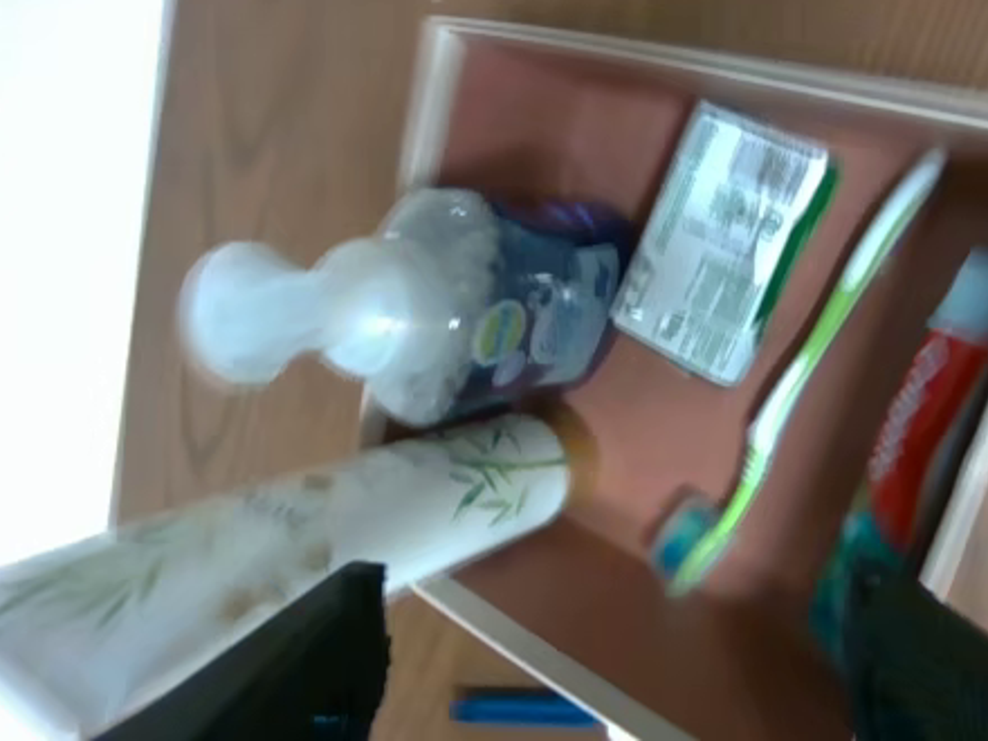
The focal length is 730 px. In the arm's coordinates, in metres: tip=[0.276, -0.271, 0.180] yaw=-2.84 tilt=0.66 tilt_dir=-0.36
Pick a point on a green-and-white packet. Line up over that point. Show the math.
Green-and-white packet: at (724, 241)
Where the gripper would land: (877, 407)
Offset right in the image ~ -0.047 m
Offset up in the image ~ 0.058 m
Image right, in the arm's axes = (cos(yaw), sin(yaw)) = (cos(-2.84), sin(-2.84)) = (-0.955, -0.297)
Image up, in the arm's axes = (-sin(yaw), cos(yaw)) = (0.297, -0.955)
Move = offset right * image right + offset up * image up = -0.047 * (-0.955, -0.297) + 0.058 * (0.297, -0.955) = (0.062, -0.041) m
New position = tip + move = (0.276, -0.271) + (0.062, -0.041) = (0.338, -0.312) m
Distance to move = sqrt(0.062**2 + (-0.041)**2) = 0.074 m
Lined up before moving (within 0.02 m)? 0.074 >= 0.02, so no
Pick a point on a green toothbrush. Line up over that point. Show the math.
Green toothbrush: at (802, 369)
Where the gripper would land: (877, 407)
Offset right in the image ~ -0.023 m
Offset up in the image ~ 0.012 m
Image right, in the arm's axes = (cos(yaw), sin(yaw)) = (cos(-2.84), sin(-2.84)) = (-0.955, -0.297)
Image up, in the arm's axes = (-sin(yaw), cos(yaw)) = (0.297, -0.955)
Move = offset right * image right + offset up * image up = -0.023 * (-0.955, -0.297) + 0.012 * (0.297, -0.955) = (0.026, -0.005) m
New position = tip + move = (0.276, -0.271) + (0.026, -0.005) = (0.302, -0.276) m
Distance to move = sqrt(0.026**2 + (-0.005)**2) = 0.026 m
Lined up before moving (within 0.02 m)? 0.026 >= 0.02, so no
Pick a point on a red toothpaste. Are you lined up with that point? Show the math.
Red toothpaste: at (932, 416)
Where the gripper would land: (877, 407)
Offset right in the image ~ 0.022 m
Offset up in the image ~ 0.003 m
Image right, in the arm's axes = (cos(yaw), sin(yaw)) = (cos(-2.84), sin(-2.84)) = (-0.955, -0.297)
Image up, in the arm's axes = (-sin(yaw), cos(yaw)) = (0.297, -0.955)
Move = offset right * image right + offset up * image up = 0.022 * (-0.955, -0.297) + 0.003 * (0.297, -0.955) = (-0.020, -0.009) m
New position = tip + move = (0.276, -0.271) + (-0.020, -0.009) = (0.256, -0.280) m
Distance to move = sqrt((-0.020)**2 + (-0.009)**2) = 0.022 m
Lined up (within 0.02 m)? 0.022 >= 0.02, so no
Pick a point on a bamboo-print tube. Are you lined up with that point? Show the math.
Bamboo-print tube: at (281, 560)
Where the gripper would land: (877, 407)
Offset right in the image ~ -0.119 m
Offset up in the image ~ -0.032 m
Image right, in the arm's axes = (cos(yaw), sin(yaw)) = (cos(-2.84), sin(-2.84)) = (-0.955, -0.297)
Image up, in the arm's axes = (-sin(yaw), cos(yaw)) = (0.297, -0.955)
Move = offset right * image right + offset up * image up = -0.119 * (-0.955, -0.297) + (-0.032) * (0.297, -0.955) = (0.104, 0.066) m
New position = tip + move = (0.276, -0.271) + (0.104, 0.066) = (0.380, -0.205) m
Distance to move = sqrt(0.104**2 + 0.066**2) = 0.123 m
Lined up (within 0.02 m)? 0.123 >= 0.02, so no
